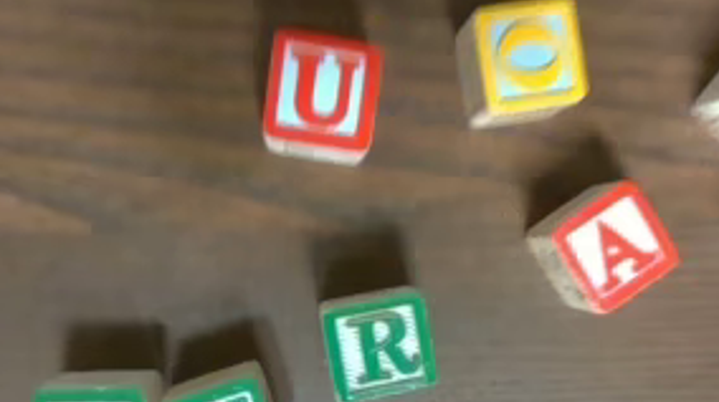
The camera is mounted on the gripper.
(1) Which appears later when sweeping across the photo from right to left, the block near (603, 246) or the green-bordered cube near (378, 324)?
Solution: the green-bordered cube
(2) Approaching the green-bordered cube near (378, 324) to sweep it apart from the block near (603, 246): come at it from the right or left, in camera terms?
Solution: right
